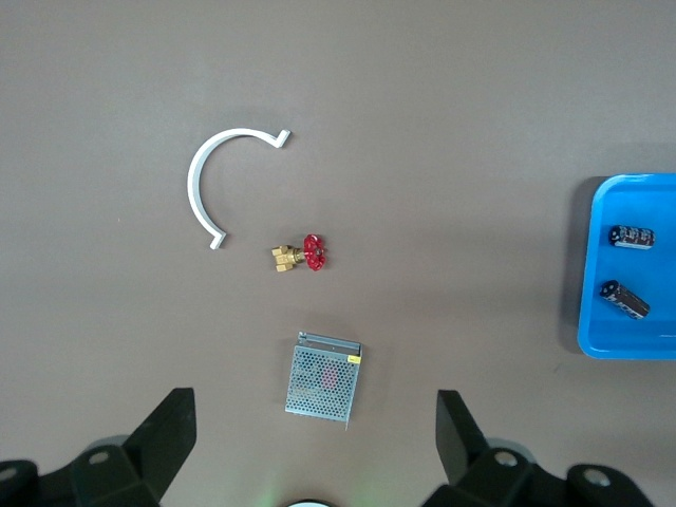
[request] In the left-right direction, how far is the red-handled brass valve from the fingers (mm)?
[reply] left by 67
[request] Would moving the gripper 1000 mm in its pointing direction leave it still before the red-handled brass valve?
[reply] no
